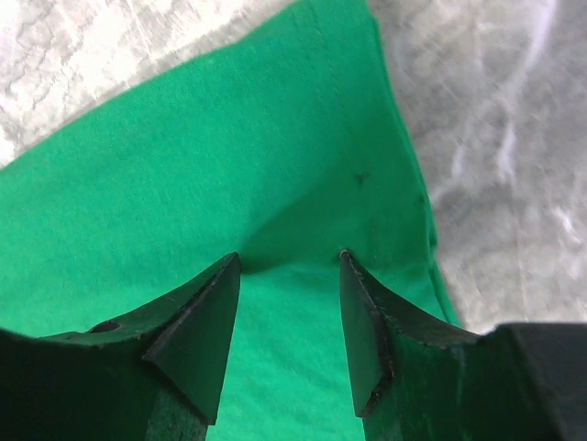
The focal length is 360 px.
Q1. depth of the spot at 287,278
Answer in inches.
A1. approximately 6.4 in

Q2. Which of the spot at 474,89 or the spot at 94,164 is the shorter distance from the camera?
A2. the spot at 474,89

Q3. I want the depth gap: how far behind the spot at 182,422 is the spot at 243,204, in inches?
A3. approximately 2.7 in

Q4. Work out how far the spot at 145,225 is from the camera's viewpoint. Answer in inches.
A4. approximately 6.5 in

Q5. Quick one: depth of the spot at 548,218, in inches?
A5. approximately 5.2 in

